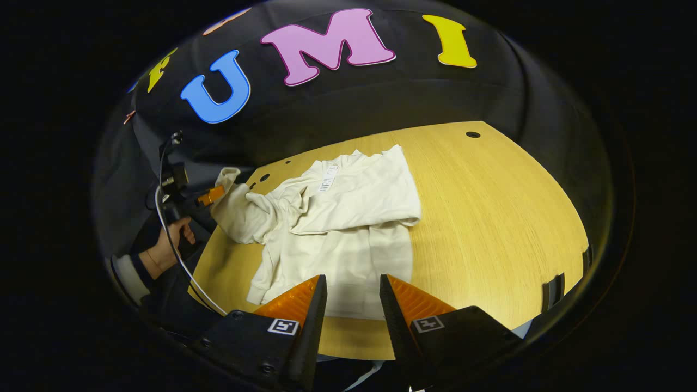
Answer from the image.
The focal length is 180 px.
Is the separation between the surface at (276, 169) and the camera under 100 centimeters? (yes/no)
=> Yes
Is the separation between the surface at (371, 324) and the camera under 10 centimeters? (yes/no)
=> No
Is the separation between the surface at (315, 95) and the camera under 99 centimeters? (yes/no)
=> Yes
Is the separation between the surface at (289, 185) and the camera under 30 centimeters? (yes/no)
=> No
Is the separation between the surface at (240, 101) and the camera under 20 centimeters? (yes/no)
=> No
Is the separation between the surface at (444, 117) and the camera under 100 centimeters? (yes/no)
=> Yes
